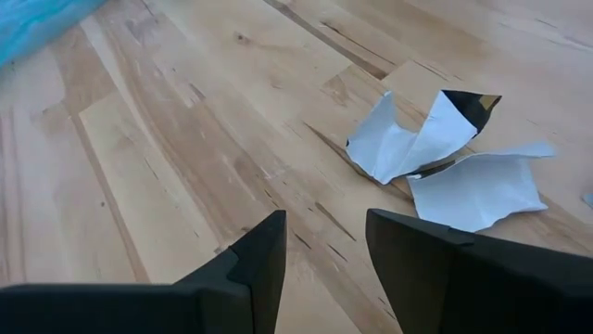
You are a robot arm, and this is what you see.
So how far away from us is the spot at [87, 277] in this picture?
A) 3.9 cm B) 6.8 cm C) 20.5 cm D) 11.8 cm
C) 20.5 cm
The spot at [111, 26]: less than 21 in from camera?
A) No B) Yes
B) Yes
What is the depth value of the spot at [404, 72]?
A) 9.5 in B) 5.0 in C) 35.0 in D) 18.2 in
A) 9.5 in
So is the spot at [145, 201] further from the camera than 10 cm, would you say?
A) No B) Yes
B) Yes
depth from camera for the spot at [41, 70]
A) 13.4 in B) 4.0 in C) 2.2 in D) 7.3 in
A) 13.4 in
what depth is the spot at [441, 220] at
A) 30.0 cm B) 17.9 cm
B) 17.9 cm
